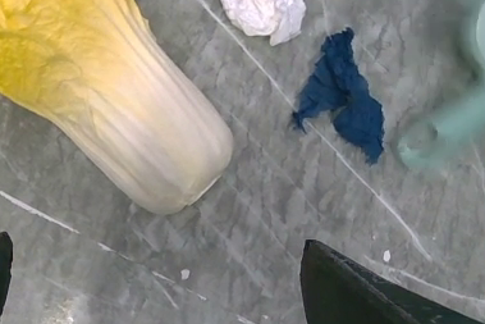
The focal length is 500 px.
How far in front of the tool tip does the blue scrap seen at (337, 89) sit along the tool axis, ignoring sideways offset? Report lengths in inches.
Roughly 8in
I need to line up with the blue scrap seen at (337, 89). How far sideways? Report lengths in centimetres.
Right: 12cm
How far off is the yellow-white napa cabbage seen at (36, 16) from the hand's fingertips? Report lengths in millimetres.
Roughly 170mm
